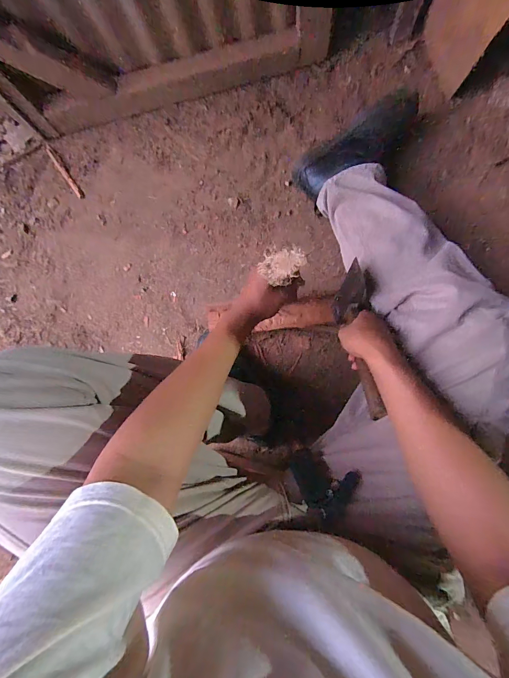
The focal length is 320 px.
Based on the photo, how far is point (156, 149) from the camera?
2.726ft

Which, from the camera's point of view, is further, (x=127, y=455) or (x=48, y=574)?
(x=127, y=455)

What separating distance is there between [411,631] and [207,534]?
0.215 meters

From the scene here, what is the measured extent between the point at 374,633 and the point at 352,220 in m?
0.620

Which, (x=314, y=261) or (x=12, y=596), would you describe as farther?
(x=314, y=261)

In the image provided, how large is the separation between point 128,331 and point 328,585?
687mm

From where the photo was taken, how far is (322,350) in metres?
0.720

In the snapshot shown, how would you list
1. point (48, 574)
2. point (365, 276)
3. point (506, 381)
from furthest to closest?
point (365, 276) → point (506, 381) → point (48, 574)

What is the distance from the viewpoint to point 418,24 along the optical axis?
686 mm

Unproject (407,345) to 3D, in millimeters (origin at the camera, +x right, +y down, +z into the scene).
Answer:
(228, 9, 475)

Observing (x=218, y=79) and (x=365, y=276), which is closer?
(x=365, y=276)

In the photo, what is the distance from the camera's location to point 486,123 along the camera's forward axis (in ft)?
2.267

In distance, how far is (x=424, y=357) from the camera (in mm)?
456

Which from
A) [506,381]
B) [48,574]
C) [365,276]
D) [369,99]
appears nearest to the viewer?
[48,574]

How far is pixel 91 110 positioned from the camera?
2.695 ft

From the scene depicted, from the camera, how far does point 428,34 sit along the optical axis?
687mm

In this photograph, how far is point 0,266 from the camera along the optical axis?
85.1 centimetres

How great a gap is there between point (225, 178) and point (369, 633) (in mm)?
847

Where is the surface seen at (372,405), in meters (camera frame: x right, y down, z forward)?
(0.167, 0.094, 0.452)

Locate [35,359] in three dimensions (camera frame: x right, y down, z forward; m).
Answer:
(-0.230, 0.021, 0.335)

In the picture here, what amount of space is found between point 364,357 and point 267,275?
17.9 centimetres

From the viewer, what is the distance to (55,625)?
0.169 metres

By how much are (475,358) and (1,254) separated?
1.086m
